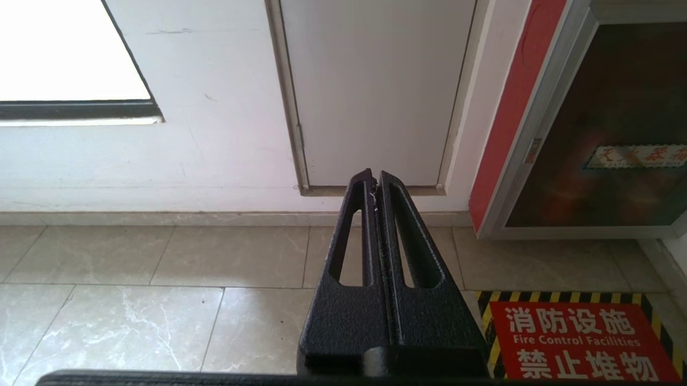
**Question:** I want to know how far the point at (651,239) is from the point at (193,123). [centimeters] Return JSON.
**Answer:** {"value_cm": 170}

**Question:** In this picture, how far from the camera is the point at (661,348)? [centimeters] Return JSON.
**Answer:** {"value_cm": 110}

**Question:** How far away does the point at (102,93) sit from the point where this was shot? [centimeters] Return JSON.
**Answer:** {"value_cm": 115}

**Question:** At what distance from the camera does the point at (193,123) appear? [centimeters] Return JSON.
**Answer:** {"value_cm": 114}

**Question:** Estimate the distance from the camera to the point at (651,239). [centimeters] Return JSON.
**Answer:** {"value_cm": 130}

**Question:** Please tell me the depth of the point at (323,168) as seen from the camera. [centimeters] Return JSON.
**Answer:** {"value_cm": 132}

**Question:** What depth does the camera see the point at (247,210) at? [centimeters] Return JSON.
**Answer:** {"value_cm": 145}

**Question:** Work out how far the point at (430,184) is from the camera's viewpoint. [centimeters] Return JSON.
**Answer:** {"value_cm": 135}

